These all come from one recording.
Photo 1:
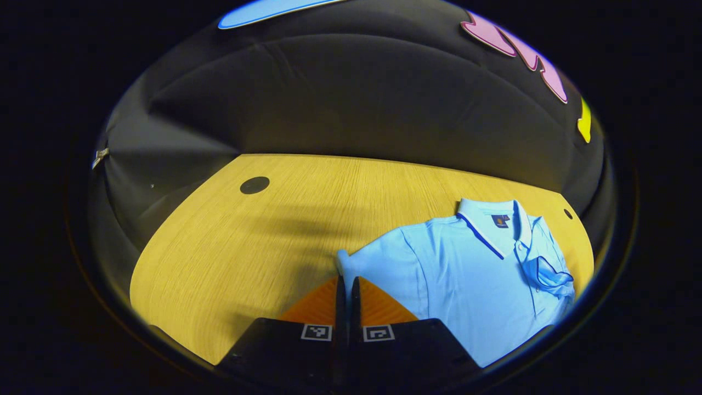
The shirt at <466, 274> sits 15.0 cm from the camera.
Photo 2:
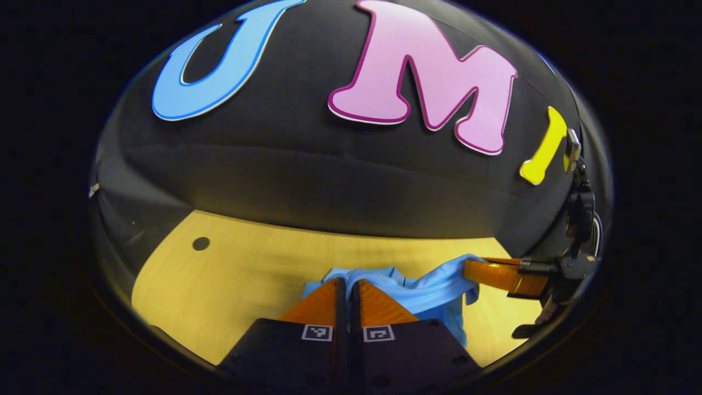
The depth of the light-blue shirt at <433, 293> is 15.0 cm.
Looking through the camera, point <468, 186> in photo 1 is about 28.5 cm away.
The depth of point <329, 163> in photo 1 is 31.6 cm.
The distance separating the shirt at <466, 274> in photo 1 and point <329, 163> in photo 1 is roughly 29.3 cm.
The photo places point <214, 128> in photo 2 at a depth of 21.9 cm.
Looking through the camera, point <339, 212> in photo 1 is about 23.0 cm away.
